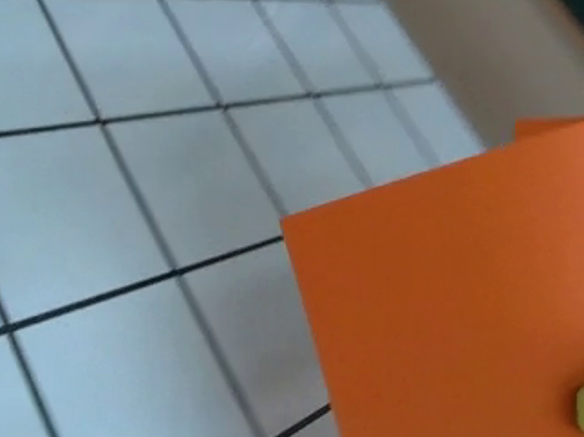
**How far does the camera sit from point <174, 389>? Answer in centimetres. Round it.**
35

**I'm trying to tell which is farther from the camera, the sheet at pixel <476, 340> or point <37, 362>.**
point <37, 362>

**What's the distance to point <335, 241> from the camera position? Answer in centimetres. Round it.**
29

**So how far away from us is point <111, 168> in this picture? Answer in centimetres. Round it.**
40

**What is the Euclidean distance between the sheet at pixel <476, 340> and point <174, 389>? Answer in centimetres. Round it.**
15

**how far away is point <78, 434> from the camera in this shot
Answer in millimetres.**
312

